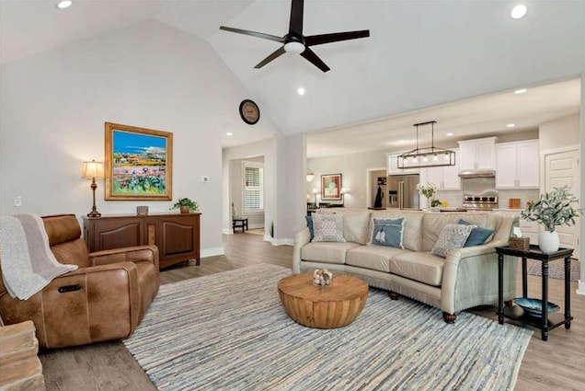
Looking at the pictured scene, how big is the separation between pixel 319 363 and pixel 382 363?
430mm

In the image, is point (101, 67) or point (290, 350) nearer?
point (290, 350)

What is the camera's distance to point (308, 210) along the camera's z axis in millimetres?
10367

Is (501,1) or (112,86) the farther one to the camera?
(112,86)

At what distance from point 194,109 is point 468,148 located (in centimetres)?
652

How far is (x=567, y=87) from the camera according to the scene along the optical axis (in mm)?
4257

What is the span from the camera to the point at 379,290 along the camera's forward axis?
3637 mm

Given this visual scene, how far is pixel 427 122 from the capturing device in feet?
20.2

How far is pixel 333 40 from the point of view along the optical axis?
125 inches

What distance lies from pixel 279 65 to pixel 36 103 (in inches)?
142

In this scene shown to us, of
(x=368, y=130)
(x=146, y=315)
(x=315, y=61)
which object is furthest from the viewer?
(x=368, y=130)

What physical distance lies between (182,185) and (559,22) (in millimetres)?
5451

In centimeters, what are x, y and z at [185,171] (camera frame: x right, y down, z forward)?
(-194, -43, 536)

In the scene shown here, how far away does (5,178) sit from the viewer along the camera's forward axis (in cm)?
370

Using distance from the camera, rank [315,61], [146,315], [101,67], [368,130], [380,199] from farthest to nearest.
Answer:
[380,199] > [368,130] > [101,67] > [315,61] > [146,315]

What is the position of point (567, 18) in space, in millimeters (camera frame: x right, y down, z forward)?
(2739, -1757, 2953)

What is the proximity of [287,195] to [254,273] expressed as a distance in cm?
289

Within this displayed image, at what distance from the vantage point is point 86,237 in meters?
4.16

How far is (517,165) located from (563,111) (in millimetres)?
1545

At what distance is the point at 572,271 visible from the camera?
15.2 feet

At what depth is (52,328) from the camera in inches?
84.5

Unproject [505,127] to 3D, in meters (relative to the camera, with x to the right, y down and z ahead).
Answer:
(4.73, -1.51, 6.60)

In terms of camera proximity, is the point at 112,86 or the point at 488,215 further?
the point at 112,86
